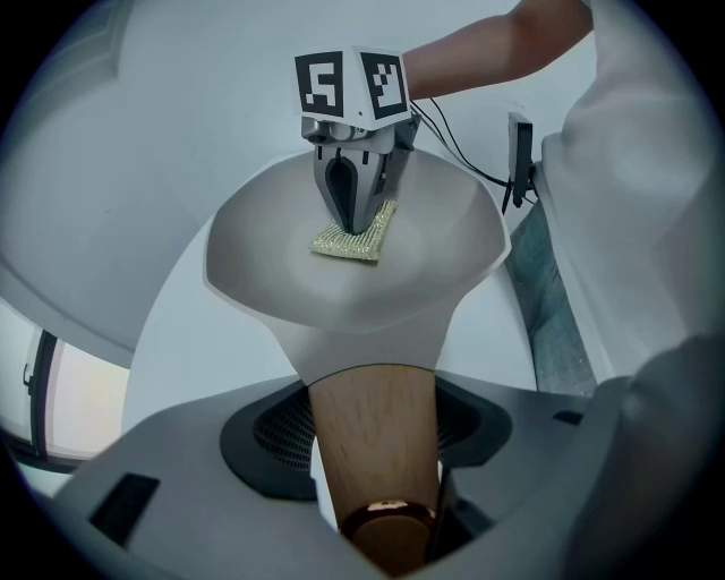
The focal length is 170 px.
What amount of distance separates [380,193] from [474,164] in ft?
1.801

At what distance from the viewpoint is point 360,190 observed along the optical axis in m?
0.176

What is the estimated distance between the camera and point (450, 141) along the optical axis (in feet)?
1.357

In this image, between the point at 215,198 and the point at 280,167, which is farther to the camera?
the point at 215,198

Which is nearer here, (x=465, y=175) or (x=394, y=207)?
(x=465, y=175)

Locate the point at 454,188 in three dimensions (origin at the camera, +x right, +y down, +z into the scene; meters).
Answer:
(0.114, -0.127, 0.184)

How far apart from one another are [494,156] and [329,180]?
2.022 feet

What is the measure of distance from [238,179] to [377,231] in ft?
2.747

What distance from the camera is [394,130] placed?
0.386ft

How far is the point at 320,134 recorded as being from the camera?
0.128 metres

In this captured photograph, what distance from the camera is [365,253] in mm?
200

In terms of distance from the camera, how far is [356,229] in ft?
0.710

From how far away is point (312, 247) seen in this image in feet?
0.713

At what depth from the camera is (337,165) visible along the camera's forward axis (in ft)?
0.585

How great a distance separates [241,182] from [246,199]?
0.715m

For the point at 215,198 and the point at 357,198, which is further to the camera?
the point at 215,198

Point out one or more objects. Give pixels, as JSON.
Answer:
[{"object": "wooden handle", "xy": [373, 395]}]

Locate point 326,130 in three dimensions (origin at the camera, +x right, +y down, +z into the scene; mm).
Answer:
(-37, -153, 129)
